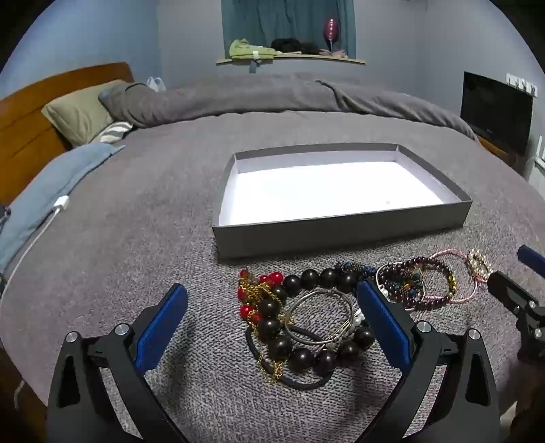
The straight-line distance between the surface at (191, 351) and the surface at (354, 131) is 55.7 centimeters.
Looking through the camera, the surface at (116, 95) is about 67.8 centimeters away.
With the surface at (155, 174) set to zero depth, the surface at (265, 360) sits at -24.7 centimeters.
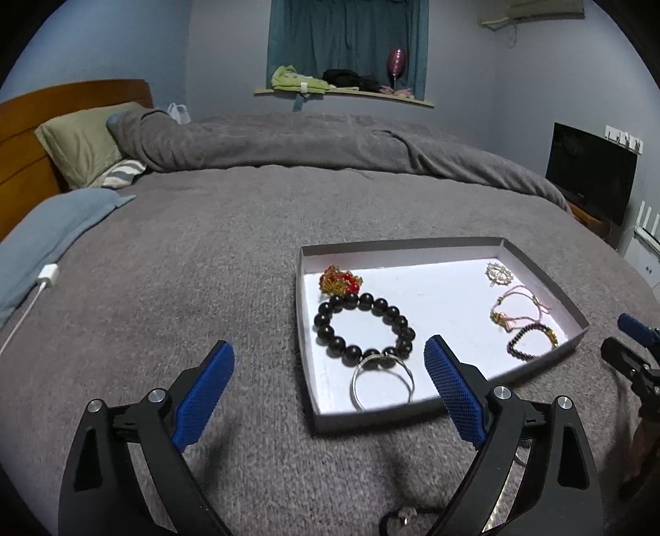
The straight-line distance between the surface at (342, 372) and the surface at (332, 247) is 14.1 centimeters.
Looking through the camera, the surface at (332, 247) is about 27.8 centimeters away.
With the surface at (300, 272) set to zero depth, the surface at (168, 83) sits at 97.9 centimeters.
